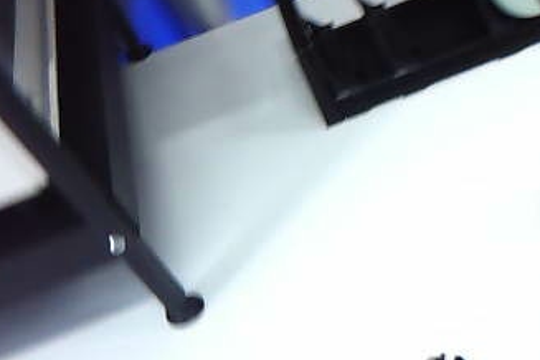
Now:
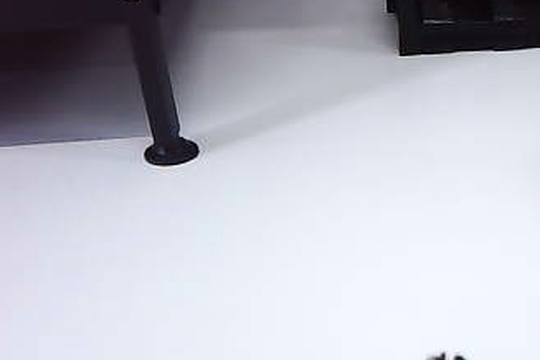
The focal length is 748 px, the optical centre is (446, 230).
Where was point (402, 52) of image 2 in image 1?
[327, 121]
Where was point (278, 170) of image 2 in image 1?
[268, 305]
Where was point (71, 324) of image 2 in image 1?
out of view
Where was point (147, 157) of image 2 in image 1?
[169, 320]
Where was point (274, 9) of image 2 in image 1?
[206, 86]
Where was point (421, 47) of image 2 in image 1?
[342, 112]
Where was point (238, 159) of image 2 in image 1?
[235, 300]
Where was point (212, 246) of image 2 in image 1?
out of view
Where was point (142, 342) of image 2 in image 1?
out of view
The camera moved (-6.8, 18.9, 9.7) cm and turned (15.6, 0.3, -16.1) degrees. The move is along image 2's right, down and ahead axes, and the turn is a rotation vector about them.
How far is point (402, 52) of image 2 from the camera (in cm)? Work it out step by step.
Same point in image 1: (327, 121)
Lens distortion: small
Without the rotation = (327, 121) rotated by (-15.6, -0.3, 16.1) degrees = (330, 294)
Parallax in y = 294 - 52 = 242 px
Pixels from centre = 294 - 230 = 64 px
Depth = (focal length · move down - pixels from centre · move ahead) / parallax = (748 · 18.9 - 64 · 9.7) / 242 = (14137.2 - 620.8) / 242 = 13516.4 / 242 = 55.9 cm
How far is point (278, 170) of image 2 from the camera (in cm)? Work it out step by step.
Same point in image 1: (268, 305)
Lens distortion: small
Without the rotation = (268, 305) rotated by (-15.6, -0.3, 16.1) degrees = (209, 461)
Parallax in y = 461 - 170 = 291 px
Pixels from centre = 461 - 230 = 231 px
Depth = (focal length · move down - pixels from centre · move ahead) / parallax = (748 · 18.9 - 231 · 9.7) / 291 = (14137.2 - 2240.7) / 291 = 11896.5 / 291 = 40.9 cm
